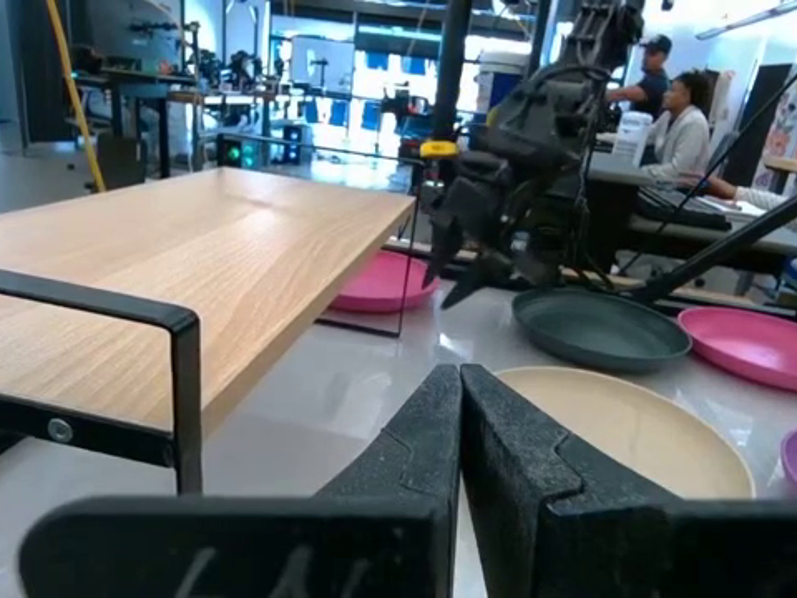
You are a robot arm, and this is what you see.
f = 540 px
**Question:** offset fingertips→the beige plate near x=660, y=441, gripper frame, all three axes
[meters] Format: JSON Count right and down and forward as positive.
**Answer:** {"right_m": 0.180, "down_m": 0.183, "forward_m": 0.255}

